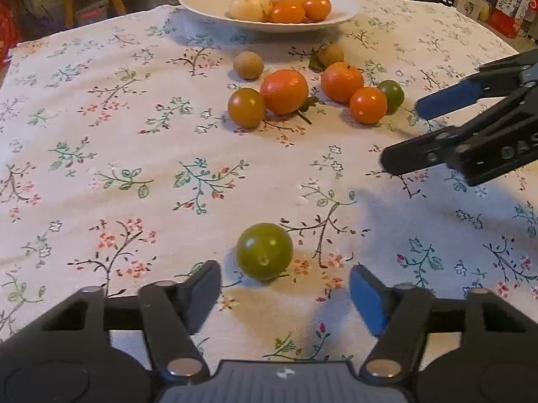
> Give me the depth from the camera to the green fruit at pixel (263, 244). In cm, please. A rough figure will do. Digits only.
16
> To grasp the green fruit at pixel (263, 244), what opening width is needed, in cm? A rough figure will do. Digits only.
3
